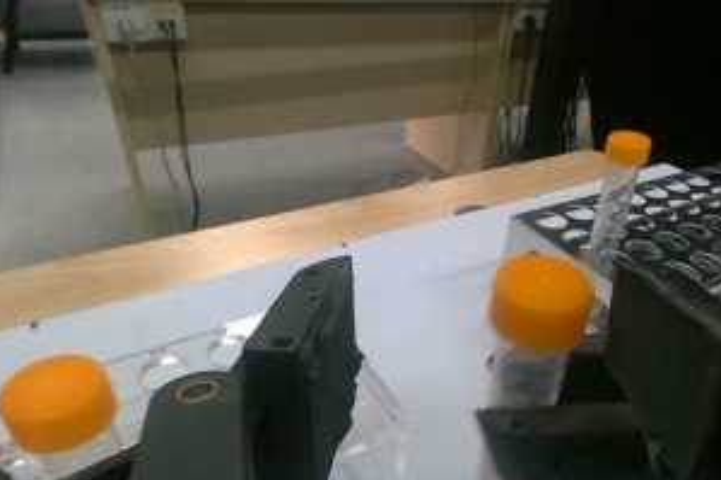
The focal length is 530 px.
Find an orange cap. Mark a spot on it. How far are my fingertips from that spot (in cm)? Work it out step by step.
Where the fingertips would meet: at (474, 298), depth ≈ 11.2 cm
Orange cap: at (59, 404), depth ≈ 11.2 cm
Ahead = object depth - fingertip depth = 11.2 - 11.2 = 0.0 cm
Right of the fingertips ≈ -9.0 cm
Down from the fingertips ≈ 2.3 cm
Straight-line distance = sqrt(ahead^2 + right^2 + down^2) = sqrt(0.0^2 + (-9.0)^2 + 2.3^2) = 9.3 cm
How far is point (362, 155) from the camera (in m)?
2.29
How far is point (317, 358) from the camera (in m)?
0.07
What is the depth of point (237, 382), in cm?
6.8
